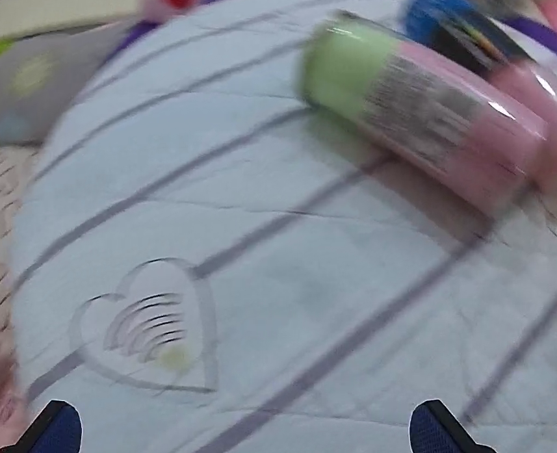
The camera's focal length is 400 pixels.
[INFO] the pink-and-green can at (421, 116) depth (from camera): 186mm
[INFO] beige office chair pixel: Not found
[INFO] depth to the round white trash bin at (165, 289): Not found
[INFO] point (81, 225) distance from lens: 196mm
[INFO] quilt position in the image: (284, 317)
